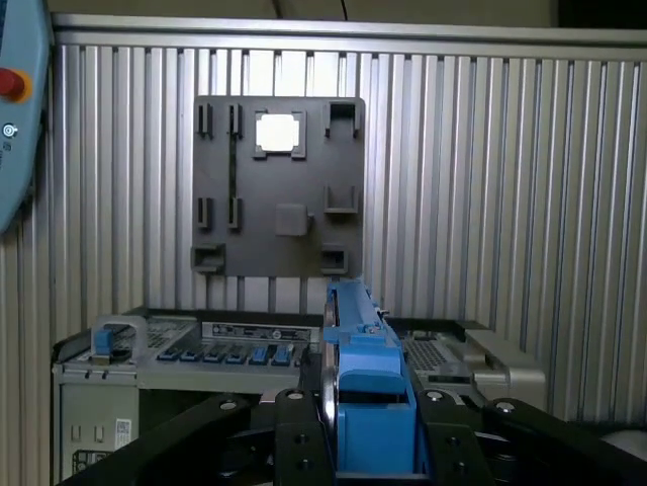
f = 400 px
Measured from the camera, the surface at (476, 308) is 19in away.
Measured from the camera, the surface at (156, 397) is 14in away.
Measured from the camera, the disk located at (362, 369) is 5in away.
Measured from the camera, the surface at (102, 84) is 19in away.
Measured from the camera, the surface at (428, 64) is 19in away.
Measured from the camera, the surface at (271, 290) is 19in away.
